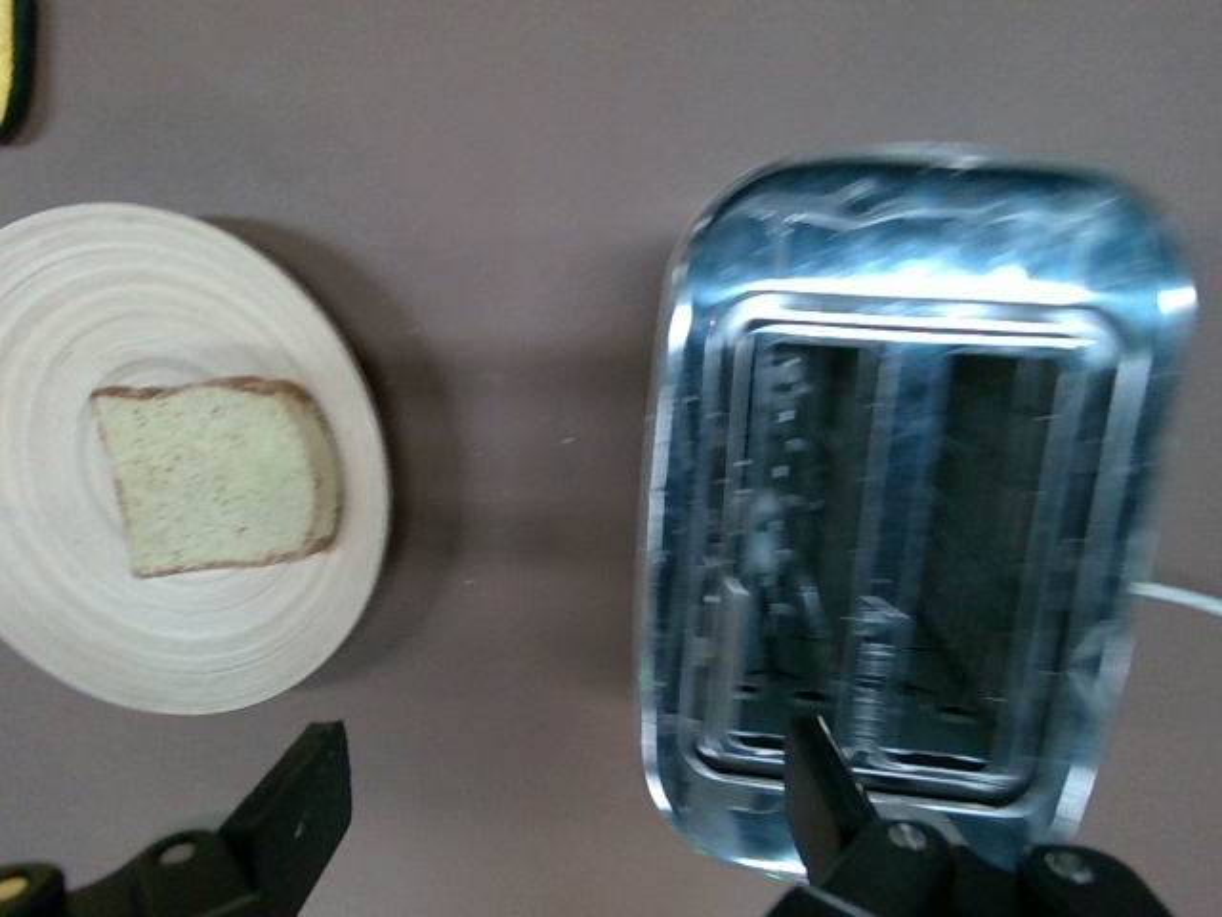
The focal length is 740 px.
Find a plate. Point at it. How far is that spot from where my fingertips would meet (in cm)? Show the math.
Where the fingertips would meet: pixel (566, 730), depth ≈ 16.4 cm
Plate: pixel (121, 295), depth ≈ 42.0 cm
Forward = object depth − fingertip depth = 42.0 − 16.4 = 25.6 cm
Right of the fingertips ≈ -27.3 cm
Down from the fingertips ≈ -15.5 cm
Straight-line distance = √(forward² + right² + down²) = √(25.6² + (-27.3)² + (-15.5)²) = 40.5 cm
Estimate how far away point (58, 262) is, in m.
0.411
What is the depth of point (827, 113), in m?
0.371
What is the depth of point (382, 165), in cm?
40.9
